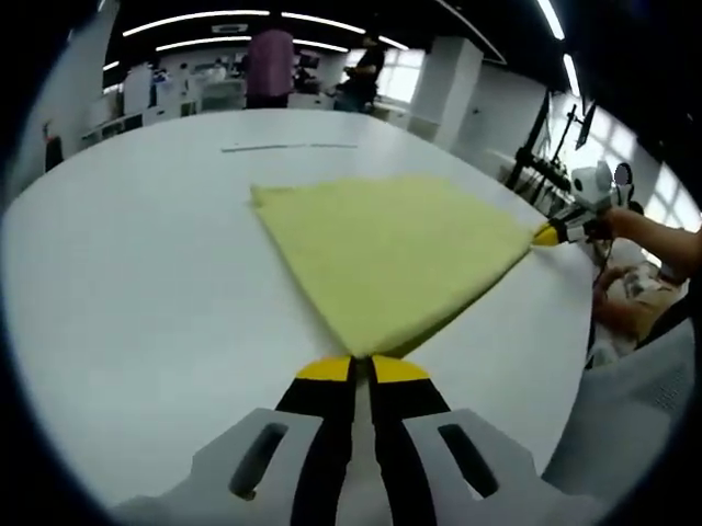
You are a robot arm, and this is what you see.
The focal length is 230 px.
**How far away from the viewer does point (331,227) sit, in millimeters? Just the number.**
216

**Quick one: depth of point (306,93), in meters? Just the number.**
1.953

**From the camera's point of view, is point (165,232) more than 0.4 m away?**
no

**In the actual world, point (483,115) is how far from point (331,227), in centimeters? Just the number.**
527.6

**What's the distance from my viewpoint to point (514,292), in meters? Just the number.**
0.215

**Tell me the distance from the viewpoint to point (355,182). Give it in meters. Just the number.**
0.308

